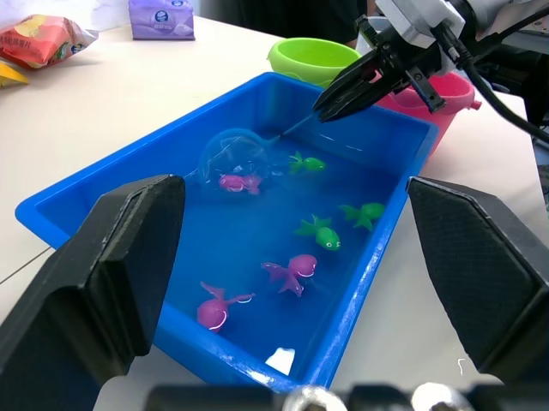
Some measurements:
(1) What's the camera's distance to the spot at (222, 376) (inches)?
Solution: About 5.8 in.
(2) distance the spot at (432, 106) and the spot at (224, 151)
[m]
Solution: Approximately 0.186 m.
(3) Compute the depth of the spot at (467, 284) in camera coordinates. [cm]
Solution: Depth: 7.0 cm.
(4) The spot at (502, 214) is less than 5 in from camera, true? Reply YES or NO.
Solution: YES
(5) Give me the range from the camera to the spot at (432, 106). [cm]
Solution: Roughly 25.6 cm.
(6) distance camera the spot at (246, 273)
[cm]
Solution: Close to 23.3 cm.
